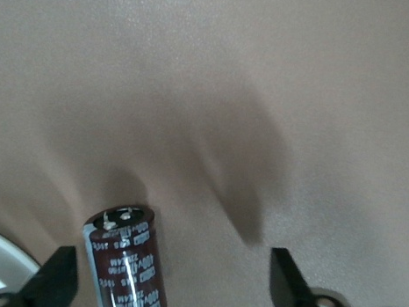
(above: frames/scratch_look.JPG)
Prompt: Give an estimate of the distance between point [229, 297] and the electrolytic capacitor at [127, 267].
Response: approx. 6 cm

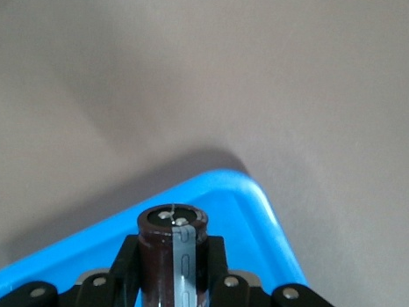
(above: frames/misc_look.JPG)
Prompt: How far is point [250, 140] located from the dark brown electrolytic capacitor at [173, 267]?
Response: approx. 16 cm

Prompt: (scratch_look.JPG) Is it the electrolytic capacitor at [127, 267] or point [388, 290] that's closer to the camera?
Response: the electrolytic capacitor at [127, 267]

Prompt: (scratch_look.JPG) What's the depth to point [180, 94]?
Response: approx. 15 cm

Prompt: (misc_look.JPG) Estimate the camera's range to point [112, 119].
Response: approx. 27 cm

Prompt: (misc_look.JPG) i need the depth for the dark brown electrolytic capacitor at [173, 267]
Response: approx. 14 cm

